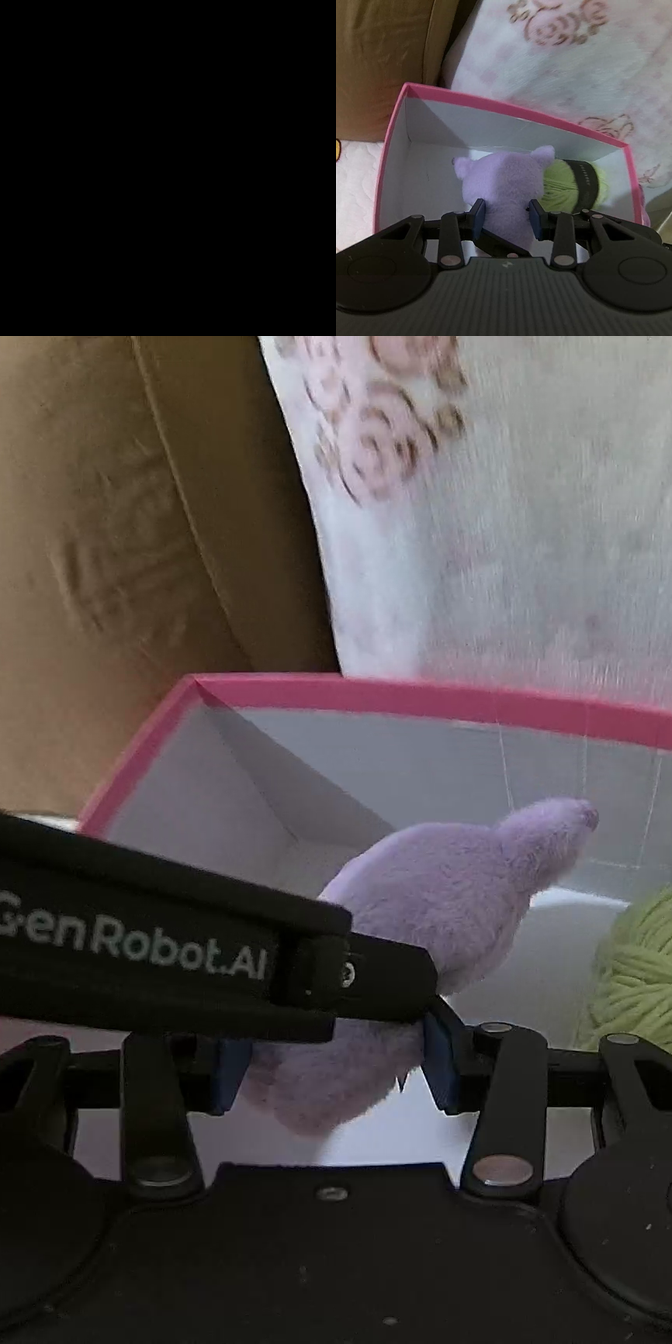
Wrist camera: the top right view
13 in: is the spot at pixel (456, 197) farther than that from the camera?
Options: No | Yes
No
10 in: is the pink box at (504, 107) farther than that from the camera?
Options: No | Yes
No
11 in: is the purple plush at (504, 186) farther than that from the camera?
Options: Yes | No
No
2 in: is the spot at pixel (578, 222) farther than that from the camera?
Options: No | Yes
Yes
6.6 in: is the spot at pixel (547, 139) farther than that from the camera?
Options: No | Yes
Yes
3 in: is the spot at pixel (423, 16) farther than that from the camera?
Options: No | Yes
Yes
